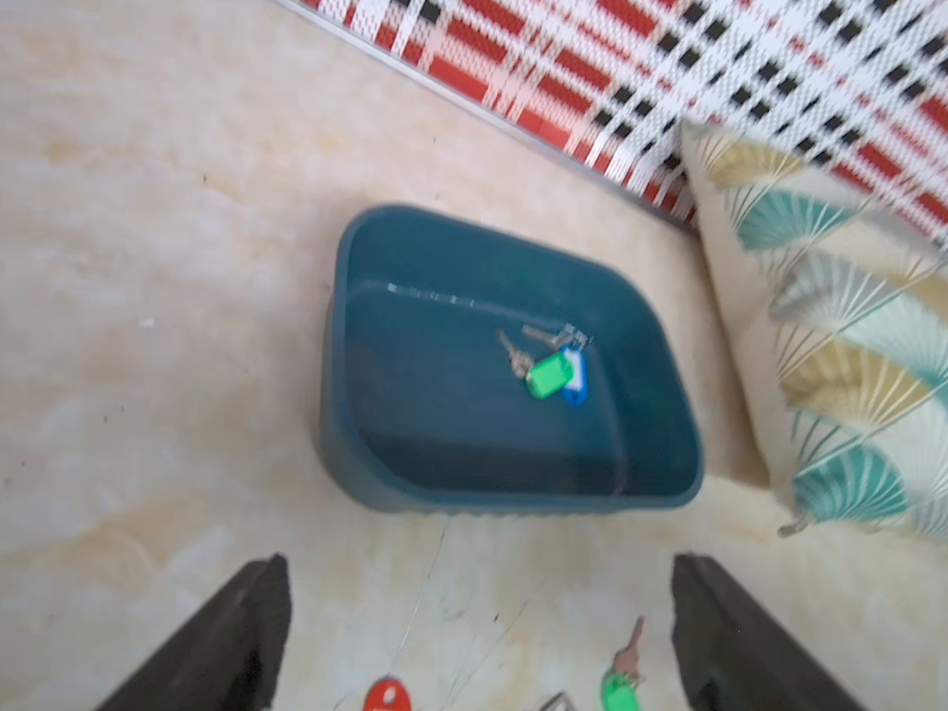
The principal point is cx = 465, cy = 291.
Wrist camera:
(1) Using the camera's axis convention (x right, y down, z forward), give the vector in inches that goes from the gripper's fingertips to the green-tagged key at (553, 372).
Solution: (2.3, 0.2, 11.5)
